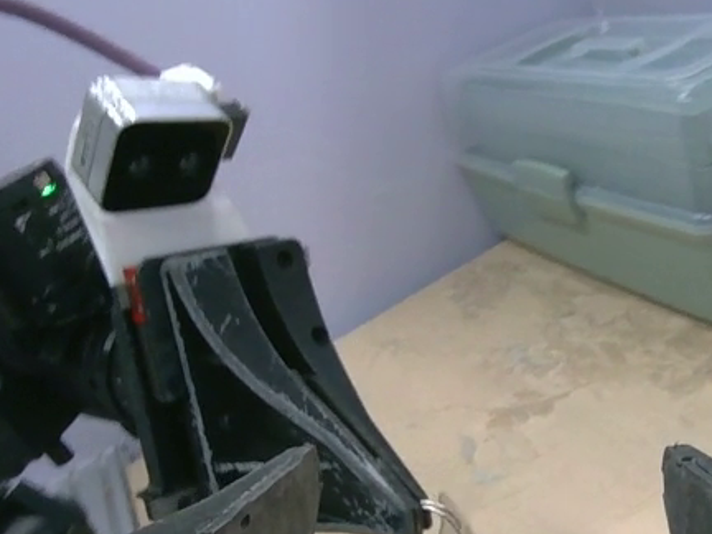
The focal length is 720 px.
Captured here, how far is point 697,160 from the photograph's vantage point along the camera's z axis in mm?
502

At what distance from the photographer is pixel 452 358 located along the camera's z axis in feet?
2.312

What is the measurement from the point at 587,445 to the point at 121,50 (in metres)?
0.548

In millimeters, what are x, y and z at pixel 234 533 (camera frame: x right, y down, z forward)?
(-16, 37, 101)

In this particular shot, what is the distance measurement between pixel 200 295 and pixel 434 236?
651 mm

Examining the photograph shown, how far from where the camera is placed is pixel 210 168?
0.282 meters

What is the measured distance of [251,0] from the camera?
75.5 cm

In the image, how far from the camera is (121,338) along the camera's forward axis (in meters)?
0.271

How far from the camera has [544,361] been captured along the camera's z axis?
636 millimetres

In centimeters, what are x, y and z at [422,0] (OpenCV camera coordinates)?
(7.7, -29.6, 81.6)

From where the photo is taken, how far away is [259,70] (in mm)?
774

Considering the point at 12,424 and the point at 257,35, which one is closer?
the point at 12,424

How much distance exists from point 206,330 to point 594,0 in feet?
2.669

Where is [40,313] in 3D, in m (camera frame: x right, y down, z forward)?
(-0.124, 0.020, 0.318)

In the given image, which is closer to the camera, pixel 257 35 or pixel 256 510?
pixel 256 510

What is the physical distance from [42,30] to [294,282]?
1.738 feet

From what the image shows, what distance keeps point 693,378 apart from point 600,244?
0.173m

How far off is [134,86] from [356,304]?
0.627m

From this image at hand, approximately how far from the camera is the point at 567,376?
603mm

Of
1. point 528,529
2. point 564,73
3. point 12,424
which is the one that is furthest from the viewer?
point 564,73

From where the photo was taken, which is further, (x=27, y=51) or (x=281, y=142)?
(x=281, y=142)

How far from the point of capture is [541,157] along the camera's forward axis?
2.325 feet

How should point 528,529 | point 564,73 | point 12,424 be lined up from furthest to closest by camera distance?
point 564,73, point 528,529, point 12,424
